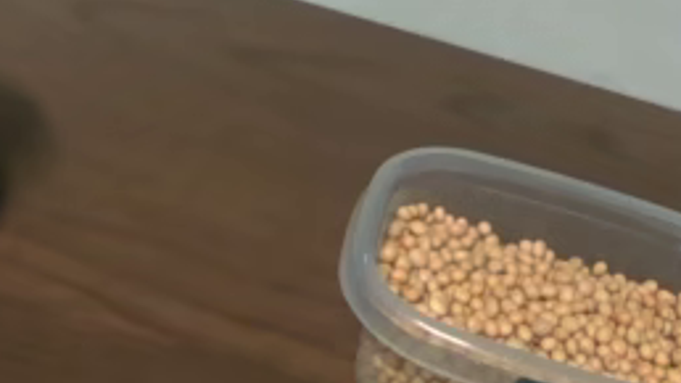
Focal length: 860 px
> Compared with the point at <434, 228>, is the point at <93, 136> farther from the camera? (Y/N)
Y
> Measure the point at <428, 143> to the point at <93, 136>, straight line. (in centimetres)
17.7 cm
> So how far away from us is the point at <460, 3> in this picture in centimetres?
59.9 cm
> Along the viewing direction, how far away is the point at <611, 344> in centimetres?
28.1 cm
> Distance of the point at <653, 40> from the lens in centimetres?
59.0 cm
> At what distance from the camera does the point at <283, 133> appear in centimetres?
45.9 cm
